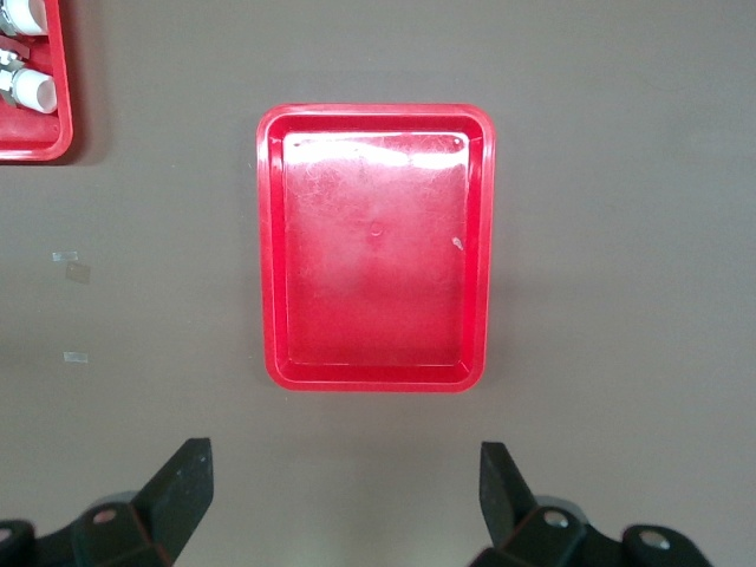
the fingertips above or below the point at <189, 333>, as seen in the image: below
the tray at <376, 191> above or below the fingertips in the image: above
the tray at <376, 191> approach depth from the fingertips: 15 inches
